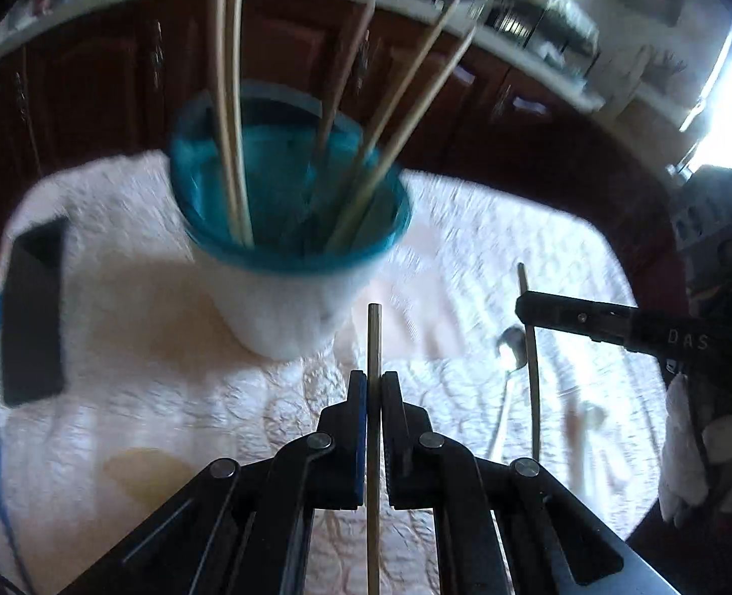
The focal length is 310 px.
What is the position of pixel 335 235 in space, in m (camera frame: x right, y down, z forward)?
(-0.018, -0.035, 0.173)

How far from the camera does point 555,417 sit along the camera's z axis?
24.3 centimetres

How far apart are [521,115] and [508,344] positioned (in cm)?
80.6

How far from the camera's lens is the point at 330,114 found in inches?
6.34

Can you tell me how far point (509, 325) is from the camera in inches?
11.74

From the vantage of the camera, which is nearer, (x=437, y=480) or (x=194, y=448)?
(x=437, y=480)

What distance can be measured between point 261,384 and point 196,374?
46 mm

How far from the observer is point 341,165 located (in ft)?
0.591

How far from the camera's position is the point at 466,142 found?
31.03 inches

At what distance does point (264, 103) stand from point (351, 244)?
101 millimetres

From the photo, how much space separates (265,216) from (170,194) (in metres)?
0.117

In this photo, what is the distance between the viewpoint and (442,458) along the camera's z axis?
0.069m

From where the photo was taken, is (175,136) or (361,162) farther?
(361,162)

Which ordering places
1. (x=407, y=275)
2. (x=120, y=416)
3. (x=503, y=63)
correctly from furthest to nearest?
(x=503, y=63) → (x=407, y=275) → (x=120, y=416)

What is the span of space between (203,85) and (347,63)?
573 millimetres

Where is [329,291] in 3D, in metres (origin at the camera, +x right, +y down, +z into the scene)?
(-0.016, -0.002, 0.132)

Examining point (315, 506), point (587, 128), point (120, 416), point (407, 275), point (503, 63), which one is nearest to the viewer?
point (315, 506)

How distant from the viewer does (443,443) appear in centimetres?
7.5

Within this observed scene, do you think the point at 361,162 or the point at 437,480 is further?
the point at 361,162

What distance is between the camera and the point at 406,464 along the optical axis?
72mm

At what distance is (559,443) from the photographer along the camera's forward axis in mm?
227

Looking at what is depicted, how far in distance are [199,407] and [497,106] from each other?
3.045 ft

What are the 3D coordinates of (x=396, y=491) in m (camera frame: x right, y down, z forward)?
(0.007, 0.047, 0.065)
